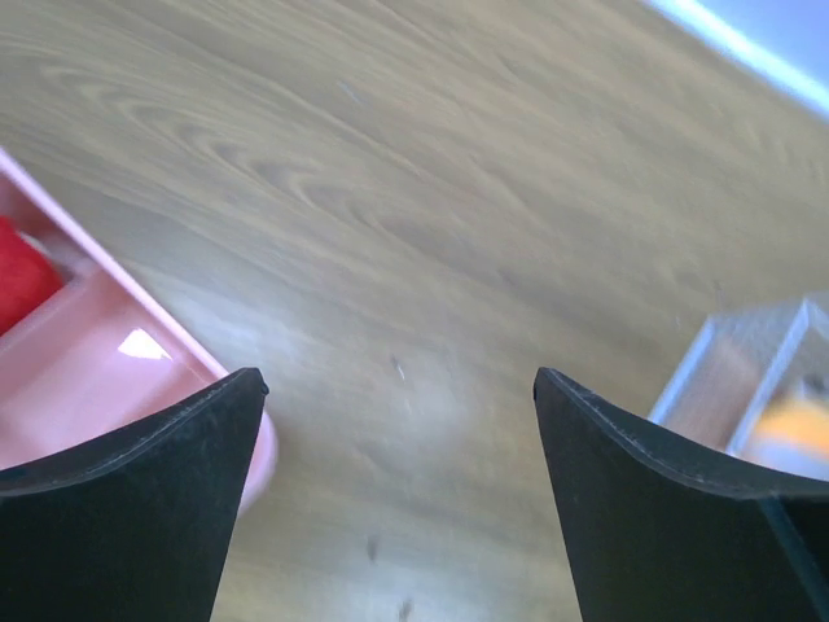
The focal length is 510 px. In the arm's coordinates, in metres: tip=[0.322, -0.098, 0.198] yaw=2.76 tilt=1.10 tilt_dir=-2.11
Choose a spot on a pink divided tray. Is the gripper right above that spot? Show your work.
Pink divided tray: at (99, 359)
Going straight down, the gripper lands at: (321, 402)
Error right in the image ≈ -0.126 m
Error up in the image ≈ 0.022 m
Image right, in the arm's axes = (cos(yaw), sin(yaw)) = (cos(2.76), sin(2.76)) = (-0.928, 0.372)
Image up, in the arm's axes = (-sin(yaw), cos(yaw)) = (-0.372, -0.928)
Move = error right * image right + error up * image up = -0.126 * (-0.928, 0.372) + 0.022 * (-0.372, -0.928) = (0.109, -0.067) m
Target = tip + move = (0.322, -0.098) + (0.109, -0.067) = (0.431, -0.165) m
Length of the move = sqrt(0.109^2 + (-0.067)^2) = 0.128 m
Lined up (within 0.02 m)? 0.128 >= 0.02, so no
